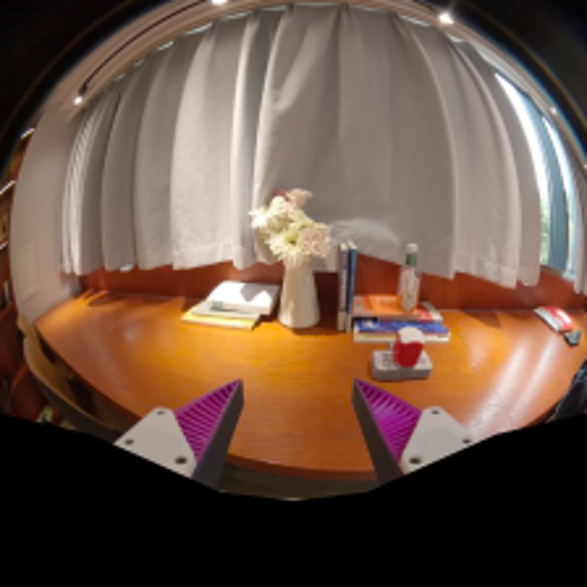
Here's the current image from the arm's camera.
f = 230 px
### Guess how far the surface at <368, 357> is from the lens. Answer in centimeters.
Approximately 52.7 cm.

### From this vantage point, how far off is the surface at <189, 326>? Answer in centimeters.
Approximately 70.0 cm.

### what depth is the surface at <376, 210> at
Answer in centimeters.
Approximately 69.8 cm.

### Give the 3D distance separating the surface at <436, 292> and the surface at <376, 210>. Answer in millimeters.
Approximately 366 mm.

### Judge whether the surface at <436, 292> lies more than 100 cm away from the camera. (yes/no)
No.

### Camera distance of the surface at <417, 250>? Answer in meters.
Approximately 0.642 m.

